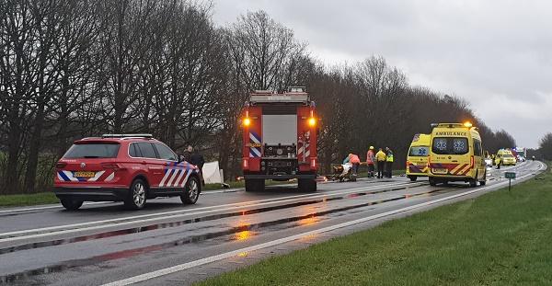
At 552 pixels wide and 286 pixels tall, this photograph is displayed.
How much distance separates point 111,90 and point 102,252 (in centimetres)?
2237

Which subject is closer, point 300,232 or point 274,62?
point 300,232

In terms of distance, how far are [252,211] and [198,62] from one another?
2265 cm

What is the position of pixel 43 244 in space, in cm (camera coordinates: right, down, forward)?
(-349, 152, 852)

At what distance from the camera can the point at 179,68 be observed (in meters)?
33.5

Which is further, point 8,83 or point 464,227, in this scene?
point 8,83

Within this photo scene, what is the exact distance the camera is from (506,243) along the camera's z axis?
27.7 ft

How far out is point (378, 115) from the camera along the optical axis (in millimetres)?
69188

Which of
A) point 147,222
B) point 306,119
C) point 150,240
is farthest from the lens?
point 306,119

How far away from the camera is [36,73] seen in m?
24.6

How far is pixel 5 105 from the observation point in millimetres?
23500

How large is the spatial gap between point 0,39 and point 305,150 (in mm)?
13491

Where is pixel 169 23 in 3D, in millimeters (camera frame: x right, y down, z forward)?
(-5991, -6744, 32031)

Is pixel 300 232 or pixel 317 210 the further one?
pixel 317 210

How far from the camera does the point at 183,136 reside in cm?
3634

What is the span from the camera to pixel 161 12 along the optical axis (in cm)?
3086

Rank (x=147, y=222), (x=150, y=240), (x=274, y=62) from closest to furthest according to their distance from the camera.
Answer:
(x=150, y=240), (x=147, y=222), (x=274, y=62)

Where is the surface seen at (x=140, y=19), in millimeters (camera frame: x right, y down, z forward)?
(-7166, -6510, 30000)

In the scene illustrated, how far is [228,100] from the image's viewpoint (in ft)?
129

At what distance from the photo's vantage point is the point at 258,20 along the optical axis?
177 feet

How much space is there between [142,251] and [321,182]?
21699 millimetres

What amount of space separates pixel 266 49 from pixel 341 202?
38.9m

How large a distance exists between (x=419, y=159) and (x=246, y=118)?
1356cm
